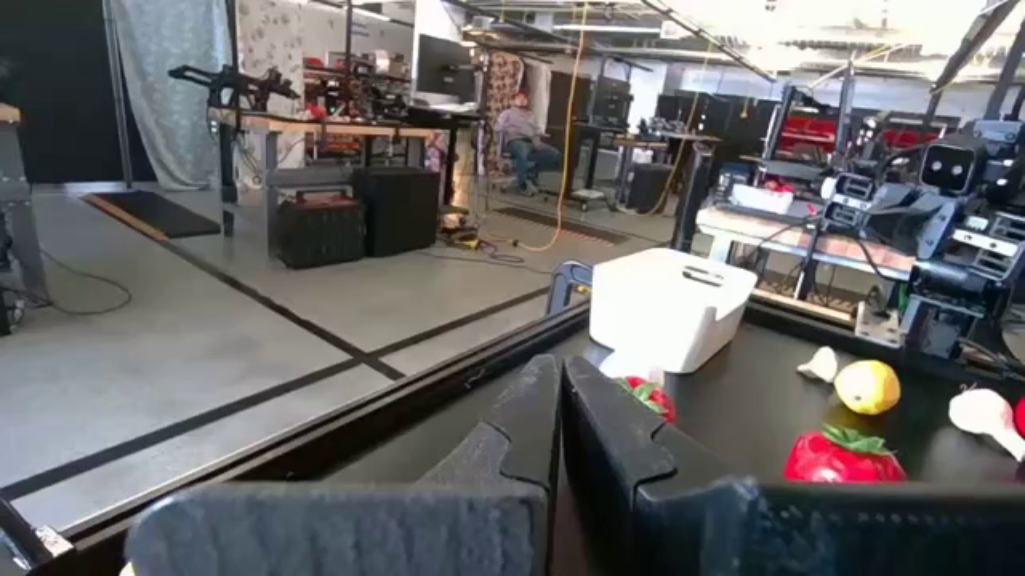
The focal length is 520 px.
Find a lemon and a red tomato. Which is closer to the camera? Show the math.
Lemon: at (867, 381), depth: about 49.2 cm
Red tomato: at (820, 463), depth: about 32.9 cm
Depths: 32.9 < 49.2
Answer: red tomato
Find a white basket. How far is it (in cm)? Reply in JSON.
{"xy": [670, 296], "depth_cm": 52.4}
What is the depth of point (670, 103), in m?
5.14
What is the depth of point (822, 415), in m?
0.49
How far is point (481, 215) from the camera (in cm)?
516.9
